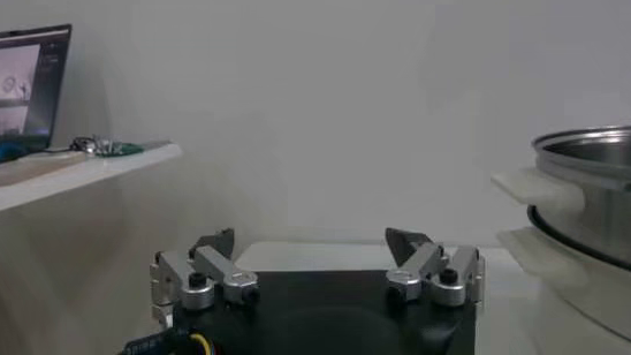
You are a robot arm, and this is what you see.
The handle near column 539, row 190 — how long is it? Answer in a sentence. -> End to end, the handle near column 539, row 190 spans about 8.0 cm.
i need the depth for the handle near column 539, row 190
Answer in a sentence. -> In this image, the depth of the handle near column 539, row 190 is roughly 30.6 cm.
